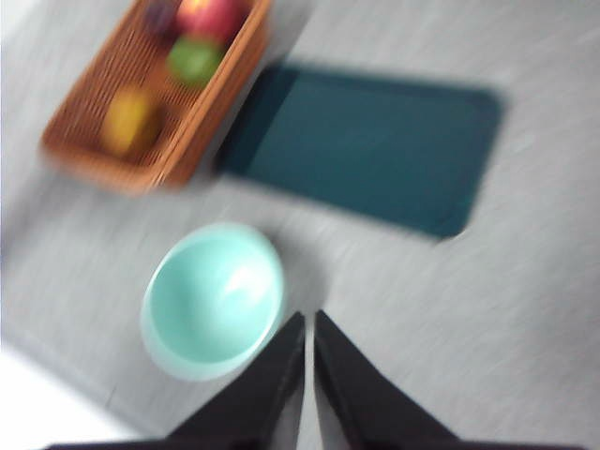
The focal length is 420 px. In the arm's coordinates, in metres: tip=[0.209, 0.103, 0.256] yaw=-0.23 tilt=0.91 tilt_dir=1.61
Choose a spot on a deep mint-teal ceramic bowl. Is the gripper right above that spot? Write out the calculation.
Deep mint-teal ceramic bowl: at (213, 300)
Going straight down, the gripper lands at: (409, 403)
Error right in the picture: about -0.171 m
Error up in the picture: about 0.093 m
Picture right, in the arm's axes = (cos(yaw), sin(yaw)) = (cos(-0.23), sin(-0.23)) = (0.974, -0.228)
Picture up, in the arm's axes = (-sin(yaw), cos(yaw)) = (0.228, 0.974)
Move = error right * picture right + error up * picture up = -0.171 * (0.974, -0.228) + 0.093 * (0.228, 0.974) = (-0.145, 0.130) m
Target = tip + move = (0.209, 0.103) + (-0.145, 0.130) = (0.064, 0.233) m
Length of the move = sqrt((-0.145)^2 + 0.130^2) = 0.195 m
Lined up (within 0.02 m)? 0.195 >= 0.02, so no
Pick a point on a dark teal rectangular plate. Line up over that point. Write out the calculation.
Dark teal rectangular plate: at (392, 150)
Going straight down, the gripper lands at: (409, 403)
Error right in the picture: about 0.010 m (measured parallel to the ground, though from here the point appears left of the landing spot)
Error up in the picture: about 0.223 m
Picture right, in the arm's axes = (cos(yaw), sin(yaw)) = (cos(-0.23), sin(-0.23)) = (0.974, -0.228)
Picture up, in the arm's axes = (-sin(yaw), cos(yaw)) = (0.228, 0.974)
Move = error right * picture right + error up * picture up = 0.010 * (0.974, -0.228) + 0.223 * (0.228, 0.974) = (0.061, 0.215) m
Target = tip + move = (0.209, 0.103) + (0.061, 0.215) = (0.270, 0.318) m
Length of the move = sqrt(0.061^2 + 0.215^2) = 0.223 m
Lined up before moving (within 0.02 m)? 0.223 >= 0.02, so no
